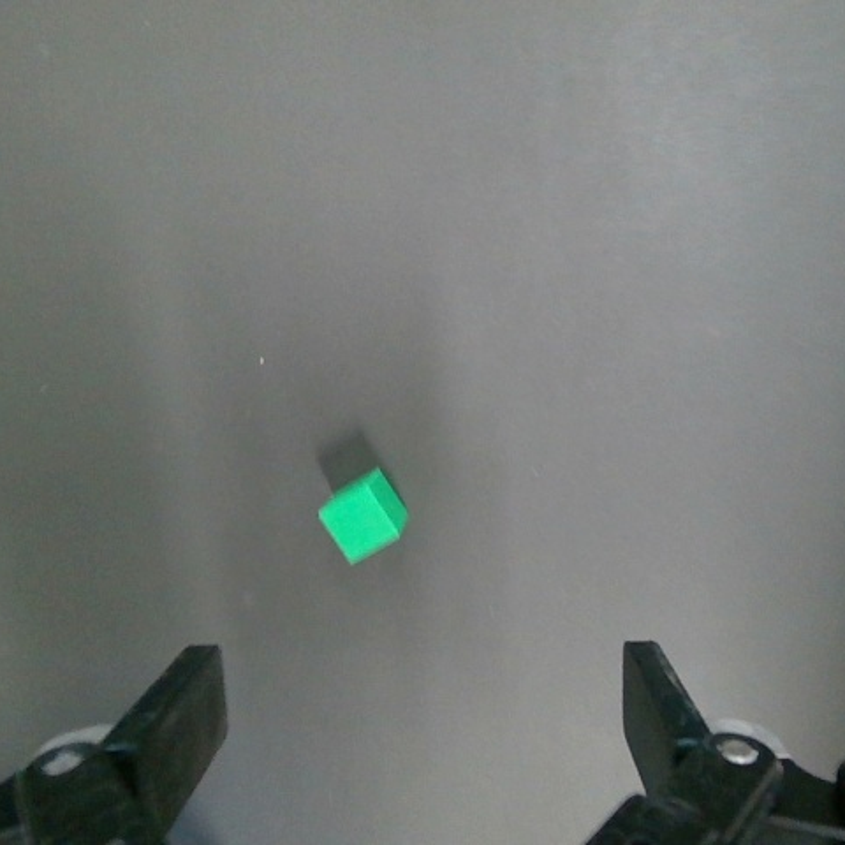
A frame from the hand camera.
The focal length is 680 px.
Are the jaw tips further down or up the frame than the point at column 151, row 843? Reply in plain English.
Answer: In the frame, the jaw tips appear further up.
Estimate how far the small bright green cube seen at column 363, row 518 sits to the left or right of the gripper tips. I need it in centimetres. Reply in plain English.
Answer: Compared with the fingertips, the small bright green cube seen at column 363, row 518 sits off to the side by 5 cm to the left.
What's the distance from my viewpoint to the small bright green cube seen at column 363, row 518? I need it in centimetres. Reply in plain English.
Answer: The photo places the small bright green cube seen at column 363, row 518 at a depth of 40 cm.
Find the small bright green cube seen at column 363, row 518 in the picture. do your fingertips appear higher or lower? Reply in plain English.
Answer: In the picture, the fingertips appear lower than the small bright green cube seen at column 363, row 518.
